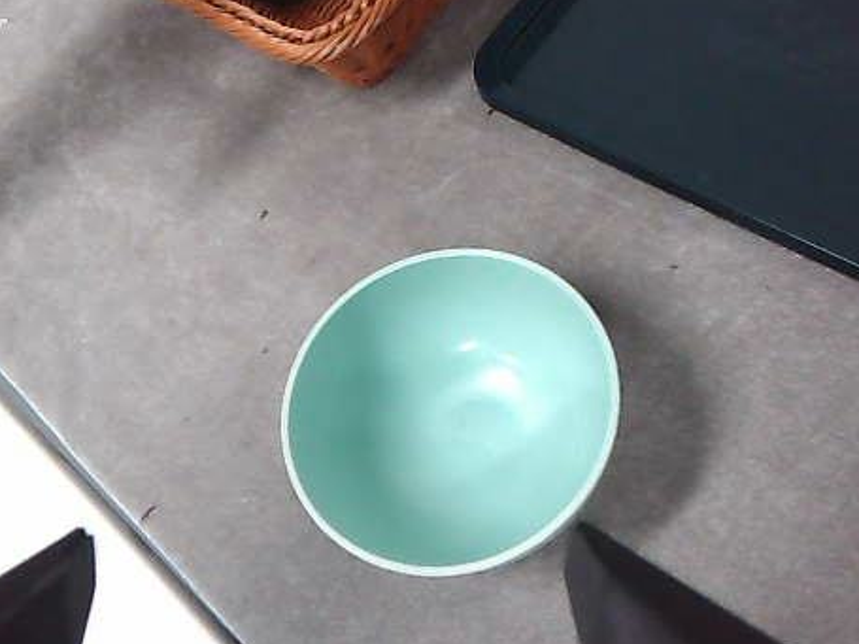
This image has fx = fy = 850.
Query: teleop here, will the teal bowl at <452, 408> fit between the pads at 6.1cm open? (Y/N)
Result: N.
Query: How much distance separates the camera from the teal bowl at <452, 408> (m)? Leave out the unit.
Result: 0.347
